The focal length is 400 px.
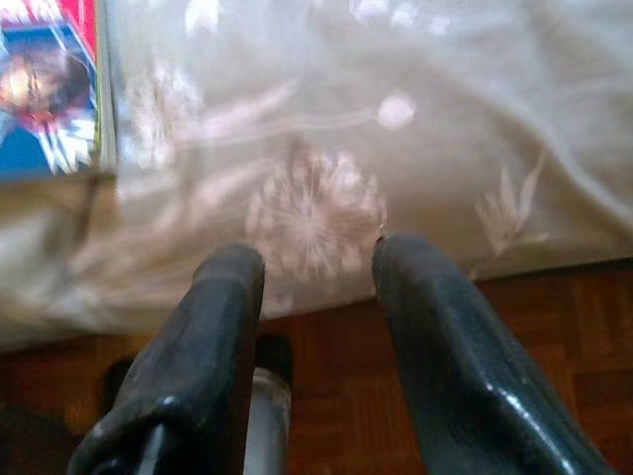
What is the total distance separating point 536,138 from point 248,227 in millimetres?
176

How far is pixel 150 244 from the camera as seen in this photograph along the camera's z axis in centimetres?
23.3

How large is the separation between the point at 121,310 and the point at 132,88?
0.442 ft

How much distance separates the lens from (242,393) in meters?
0.066

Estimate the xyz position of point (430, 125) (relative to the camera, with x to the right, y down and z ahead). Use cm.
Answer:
(6.7, -6.0, 22.6)

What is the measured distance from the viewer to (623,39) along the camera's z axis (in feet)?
0.749

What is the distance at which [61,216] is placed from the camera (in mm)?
224

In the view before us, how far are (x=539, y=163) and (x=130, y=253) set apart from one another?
0.248 meters

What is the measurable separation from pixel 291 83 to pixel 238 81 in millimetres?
30

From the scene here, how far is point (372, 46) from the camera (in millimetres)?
226

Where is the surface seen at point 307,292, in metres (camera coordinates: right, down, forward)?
(-0.004, 0.041, 0.263)

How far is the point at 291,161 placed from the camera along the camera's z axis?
22.6cm

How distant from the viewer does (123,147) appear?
0.221m

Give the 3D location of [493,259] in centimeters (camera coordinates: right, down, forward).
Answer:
(11.9, 1.9, 26.2)

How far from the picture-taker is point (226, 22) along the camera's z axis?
0.741 feet

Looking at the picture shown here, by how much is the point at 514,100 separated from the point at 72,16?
0.824 feet

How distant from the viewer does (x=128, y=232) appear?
22.9 cm

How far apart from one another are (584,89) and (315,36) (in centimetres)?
15.9
